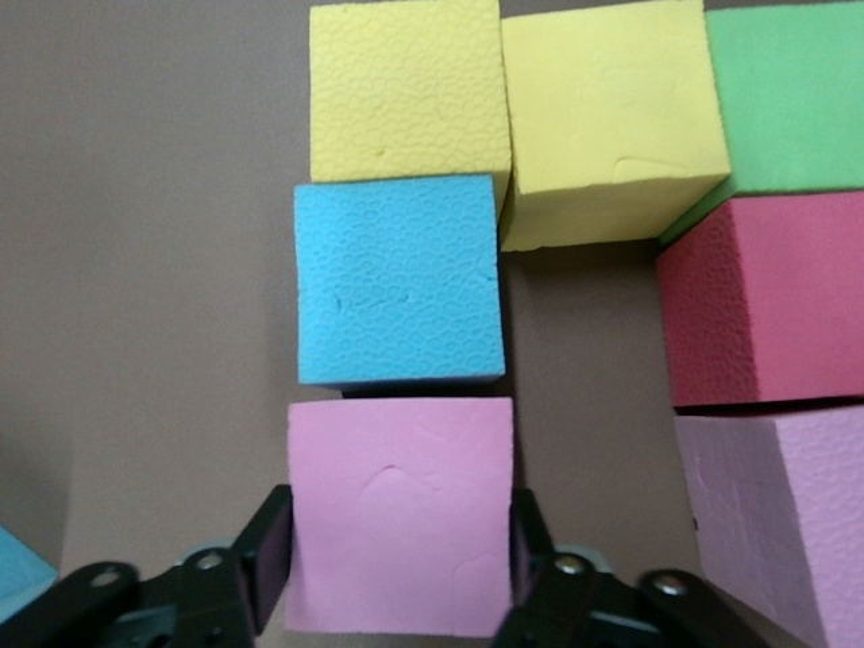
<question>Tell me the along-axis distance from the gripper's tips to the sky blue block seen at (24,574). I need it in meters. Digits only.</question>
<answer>0.018</answer>
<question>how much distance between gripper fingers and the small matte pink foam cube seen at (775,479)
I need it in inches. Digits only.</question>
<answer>4.3</answer>
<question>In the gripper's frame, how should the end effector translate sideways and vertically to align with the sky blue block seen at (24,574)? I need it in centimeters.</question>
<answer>left by 13.6; down by 2.6</answer>
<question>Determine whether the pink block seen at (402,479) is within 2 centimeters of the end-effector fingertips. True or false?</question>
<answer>False.</answer>
